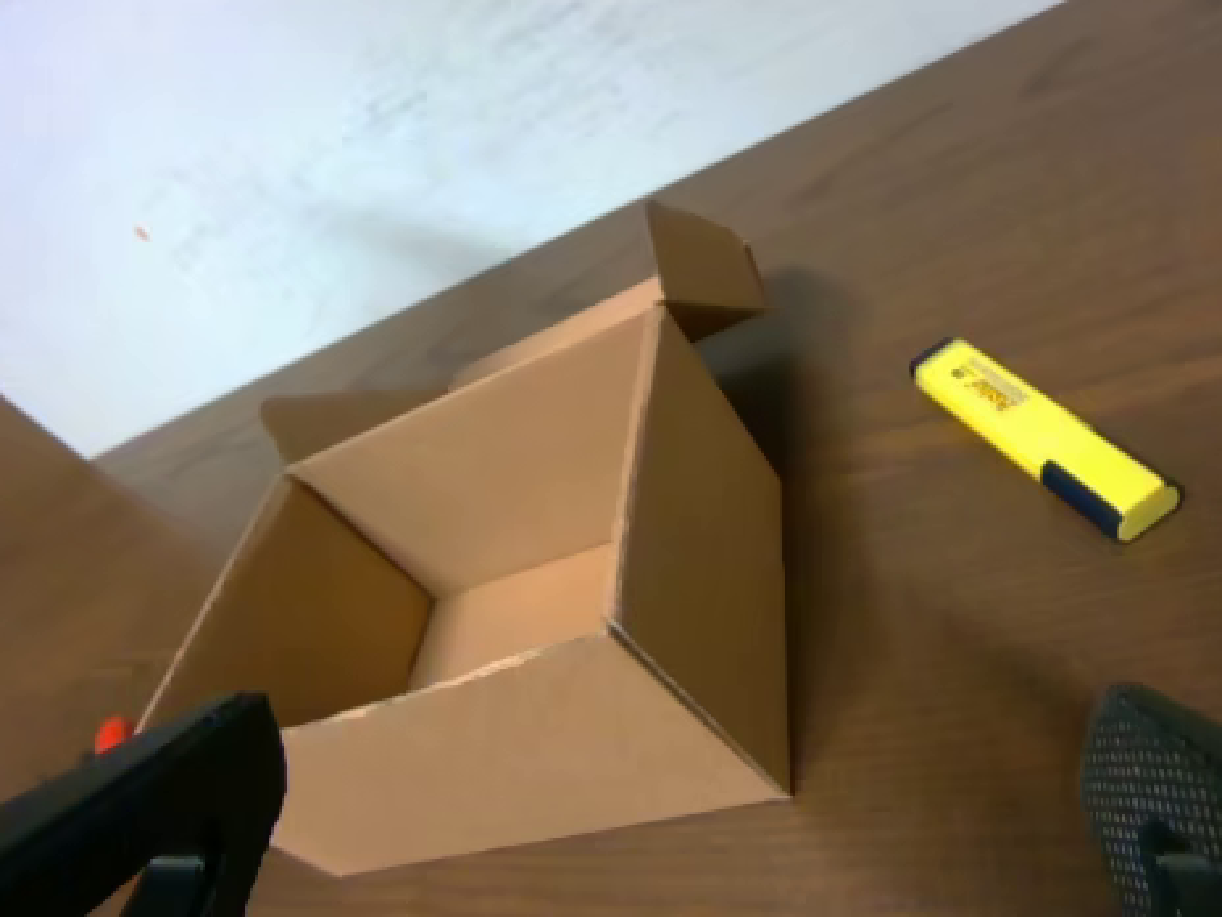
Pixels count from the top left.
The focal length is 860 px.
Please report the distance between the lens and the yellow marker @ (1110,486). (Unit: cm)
Approximately 25.2 cm.
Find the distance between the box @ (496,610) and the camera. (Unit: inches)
Approximately 15.5 in.
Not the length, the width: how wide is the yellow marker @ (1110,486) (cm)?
Approximately 2.4 cm.
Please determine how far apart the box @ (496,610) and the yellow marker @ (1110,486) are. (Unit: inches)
Approximately 10.3 in.
